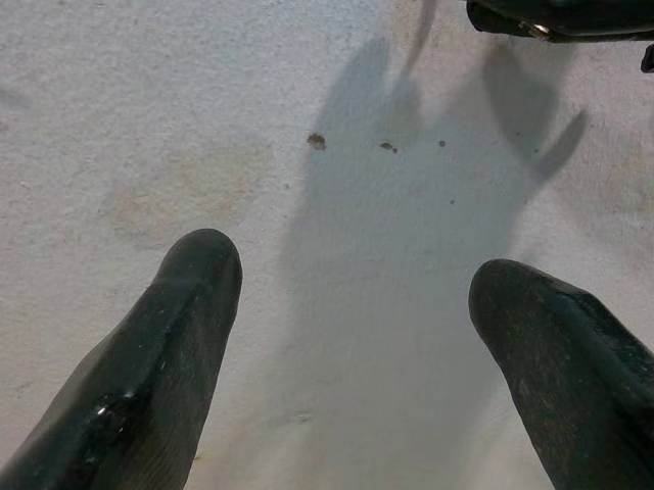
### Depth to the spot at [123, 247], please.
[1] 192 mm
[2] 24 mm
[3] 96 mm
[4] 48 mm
1

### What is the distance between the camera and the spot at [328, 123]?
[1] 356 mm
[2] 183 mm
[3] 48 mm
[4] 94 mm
2

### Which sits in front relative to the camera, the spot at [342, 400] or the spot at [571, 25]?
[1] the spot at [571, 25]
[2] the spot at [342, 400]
1

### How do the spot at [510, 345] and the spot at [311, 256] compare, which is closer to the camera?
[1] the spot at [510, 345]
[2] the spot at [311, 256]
1

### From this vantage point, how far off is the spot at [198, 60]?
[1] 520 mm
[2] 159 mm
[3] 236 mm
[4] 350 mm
2

